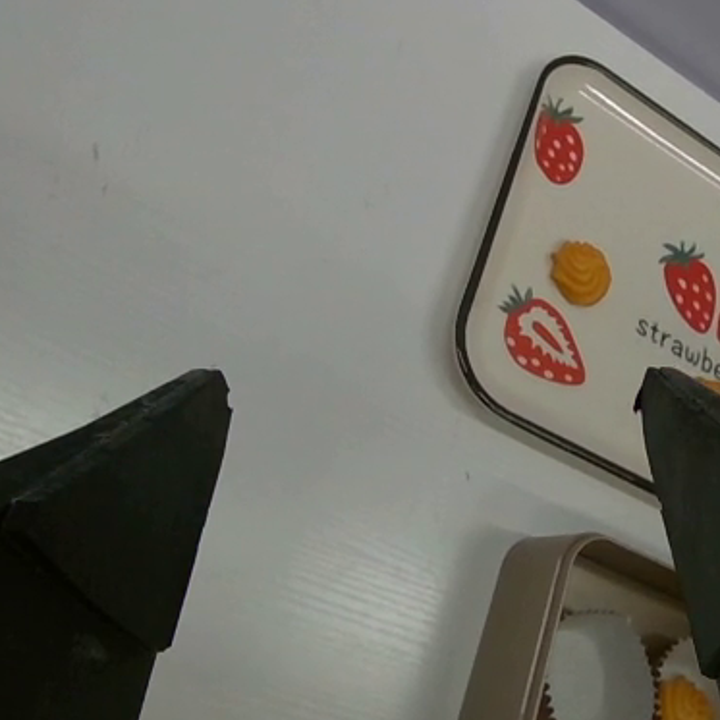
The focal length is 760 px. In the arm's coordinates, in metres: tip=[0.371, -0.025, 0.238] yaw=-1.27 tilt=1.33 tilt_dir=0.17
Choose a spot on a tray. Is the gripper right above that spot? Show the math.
Tray: at (636, 251)
Where the gripper would land: (215, 515)
Offset right in the image ≈ 0.245 m
Offset up in the image ≈ 0.178 m
Image right, in the arm's axes = (cos(yaw), sin(yaw)) = (cos(-1.27), sin(-1.27)) = (0.296, -0.955)
Image up, in the arm's axes = (-sin(yaw), cos(yaw)) = (0.955, 0.296)
Move = offset right × image right + offset up × image up = 0.245 × (0.296, -0.955) + 0.178 × (0.955, 0.296) = (0.243, -0.181) m
New position = tip + move = (0.371, -0.025) + (0.243, -0.181) = (0.614, -0.206) m
Distance to move = √(0.243² + (-0.181)²) = 0.303 m
Lined up (within 0.02 m)? 0.303 ≥ 0.02, so no
